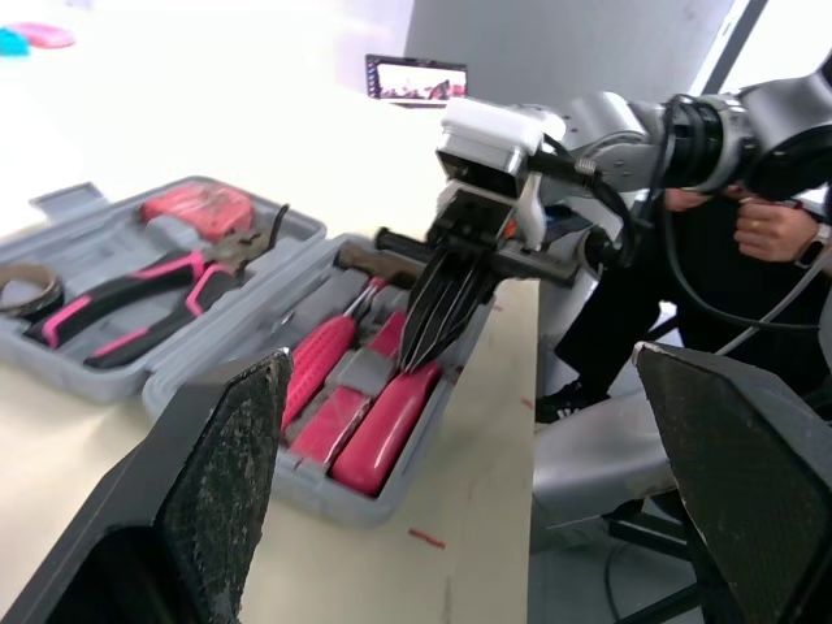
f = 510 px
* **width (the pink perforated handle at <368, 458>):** 2.0 centimeters.
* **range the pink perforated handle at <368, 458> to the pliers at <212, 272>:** 14.6 centimeters.
